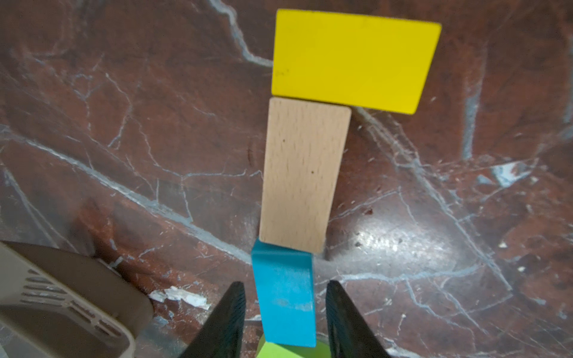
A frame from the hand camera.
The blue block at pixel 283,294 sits 0.6 cm from the gripper's fingertips.
